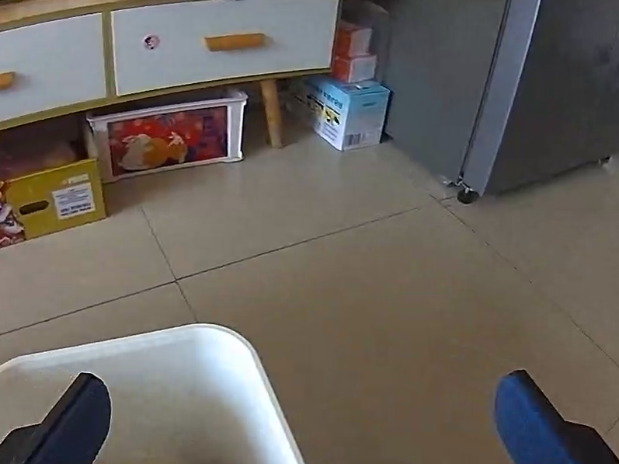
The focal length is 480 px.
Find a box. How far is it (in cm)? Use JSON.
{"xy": [346, 112], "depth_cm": 111.5}
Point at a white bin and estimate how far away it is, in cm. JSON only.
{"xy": [195, 410], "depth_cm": 42.1}
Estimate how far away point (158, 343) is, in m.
0.361
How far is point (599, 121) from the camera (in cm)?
113.3
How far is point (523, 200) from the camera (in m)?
1.100
